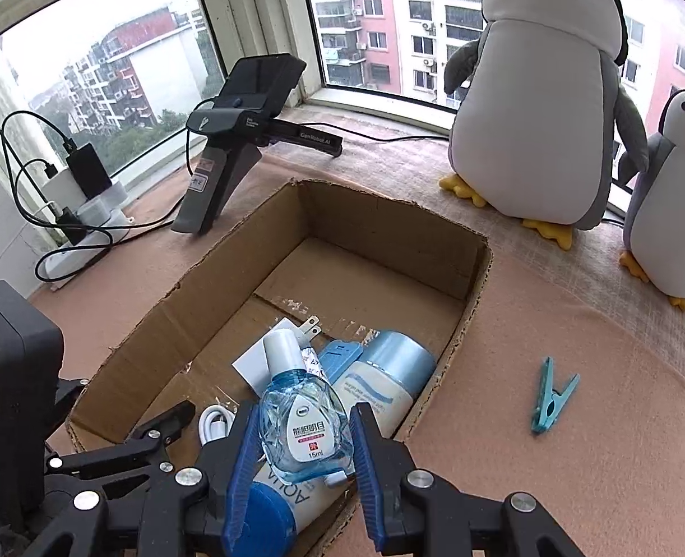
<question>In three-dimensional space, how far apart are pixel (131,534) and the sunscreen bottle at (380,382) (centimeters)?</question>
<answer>14.9</answer>
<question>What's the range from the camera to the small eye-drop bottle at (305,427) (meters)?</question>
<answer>0.104</answer>
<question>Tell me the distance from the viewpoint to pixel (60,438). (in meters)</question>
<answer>0.199</answer>
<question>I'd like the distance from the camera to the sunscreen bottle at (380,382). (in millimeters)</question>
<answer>184</answer>
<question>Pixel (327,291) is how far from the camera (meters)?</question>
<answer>0.267</answer>
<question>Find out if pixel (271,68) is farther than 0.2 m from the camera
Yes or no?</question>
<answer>yes</answer>
